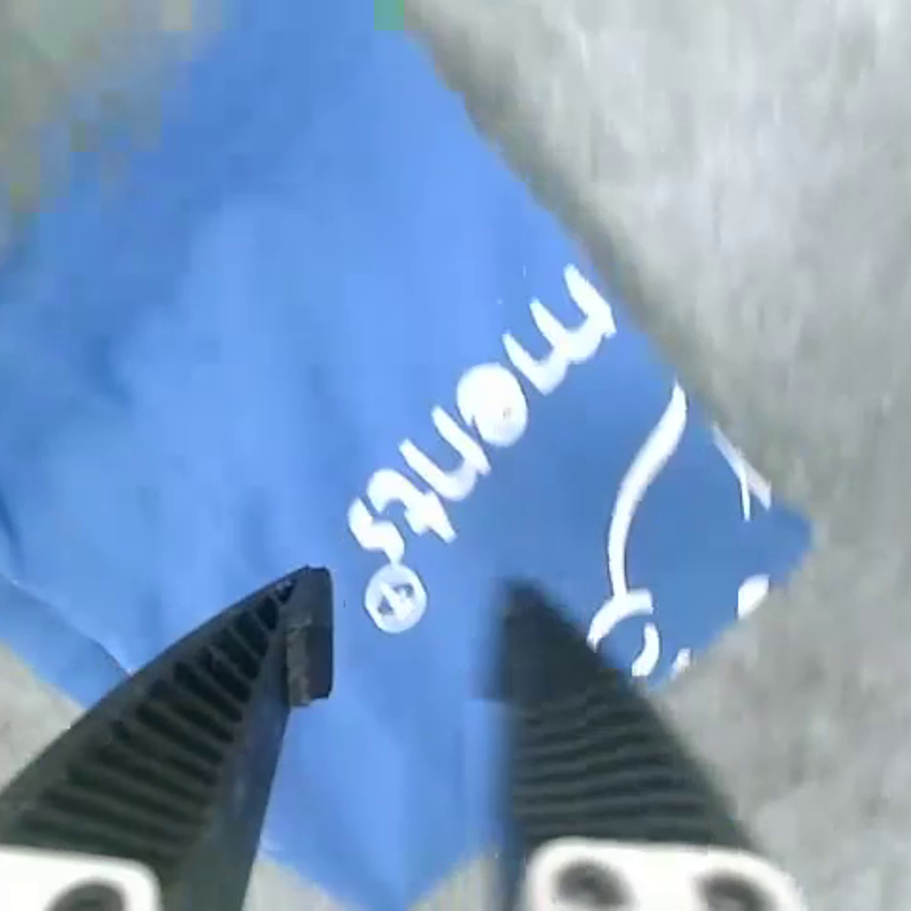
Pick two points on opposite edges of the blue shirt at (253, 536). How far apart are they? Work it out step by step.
Physical size ≈ 16.0 cm
Edges: (82, 704), (564, 234)
Size in the image = √((564 − 82)² + (704 − 234)²) = 673 px
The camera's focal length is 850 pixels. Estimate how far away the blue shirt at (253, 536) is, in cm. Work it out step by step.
Depth = focal length × physical size ÷ size in the image = 850 × 16.0 ÷ 673 = 20.2 cm
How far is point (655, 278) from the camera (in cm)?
19.3
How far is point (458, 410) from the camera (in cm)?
19.3
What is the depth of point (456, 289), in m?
0.185
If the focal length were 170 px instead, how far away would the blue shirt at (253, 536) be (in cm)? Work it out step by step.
Depth = focal length × physical size ÷ size in the image = 170 × 16.0 ÷ 673 = 4.0 cm
